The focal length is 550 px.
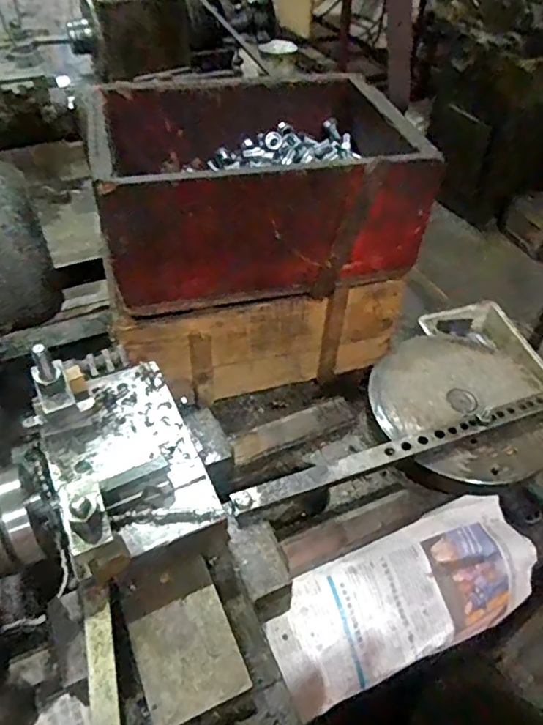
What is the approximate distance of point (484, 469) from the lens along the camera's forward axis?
51.8 cm

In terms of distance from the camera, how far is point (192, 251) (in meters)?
0.556

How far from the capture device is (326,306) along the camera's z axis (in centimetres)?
67.6

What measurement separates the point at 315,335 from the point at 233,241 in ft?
0.639

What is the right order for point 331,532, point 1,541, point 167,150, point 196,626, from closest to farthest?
point 1,541
point 196,626
point 331,532
point 167,150

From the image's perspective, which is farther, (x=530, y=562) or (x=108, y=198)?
(x=530, y=562)

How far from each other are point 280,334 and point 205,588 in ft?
1.144

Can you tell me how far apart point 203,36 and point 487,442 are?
103.3 cm

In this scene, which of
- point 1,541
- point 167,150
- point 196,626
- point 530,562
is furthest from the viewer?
point 167,150

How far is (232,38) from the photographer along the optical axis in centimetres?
114.9

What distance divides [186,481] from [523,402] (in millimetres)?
347

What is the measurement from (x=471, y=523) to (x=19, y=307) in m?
0.550

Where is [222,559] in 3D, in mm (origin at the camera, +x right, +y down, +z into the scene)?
(-39, 158, 443)

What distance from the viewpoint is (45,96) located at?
107.1 cm

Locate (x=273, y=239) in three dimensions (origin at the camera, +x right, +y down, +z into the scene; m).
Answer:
(0.002, -0.130, 0.585)

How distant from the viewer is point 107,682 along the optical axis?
1.170 ft

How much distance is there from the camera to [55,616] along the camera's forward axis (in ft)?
1.398

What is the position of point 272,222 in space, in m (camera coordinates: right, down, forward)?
(0.001, -0.145, 0.572)

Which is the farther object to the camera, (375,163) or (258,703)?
(375,163)

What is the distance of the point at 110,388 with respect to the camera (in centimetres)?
49.5

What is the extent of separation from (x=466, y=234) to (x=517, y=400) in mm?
2161

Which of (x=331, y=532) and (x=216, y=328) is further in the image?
(x=216, y=328)

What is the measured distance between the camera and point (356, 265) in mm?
638
